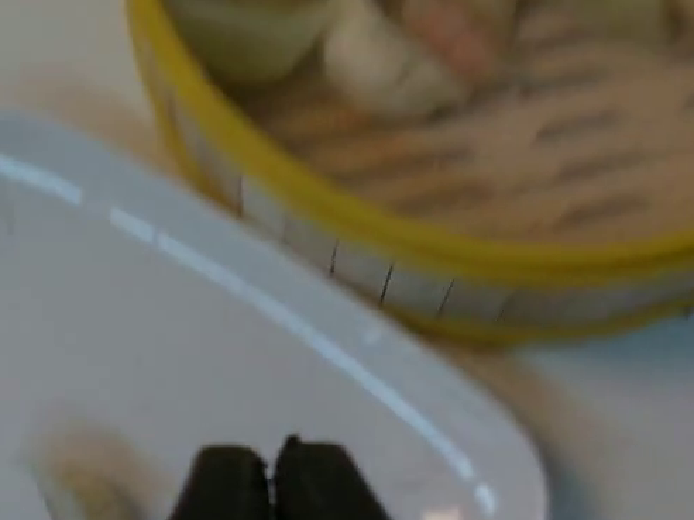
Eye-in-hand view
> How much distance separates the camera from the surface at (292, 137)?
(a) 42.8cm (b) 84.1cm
(a) 42.8cm
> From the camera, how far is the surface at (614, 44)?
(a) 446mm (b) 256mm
(a) 446mm
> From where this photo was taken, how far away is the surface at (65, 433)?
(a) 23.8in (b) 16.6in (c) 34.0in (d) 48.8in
(b) 16.6in
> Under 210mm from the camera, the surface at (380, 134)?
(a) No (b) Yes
(a) No
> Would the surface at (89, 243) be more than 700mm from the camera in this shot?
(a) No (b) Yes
(a) No
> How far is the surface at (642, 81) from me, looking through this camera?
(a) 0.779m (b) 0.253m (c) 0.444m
(c) 0.444m
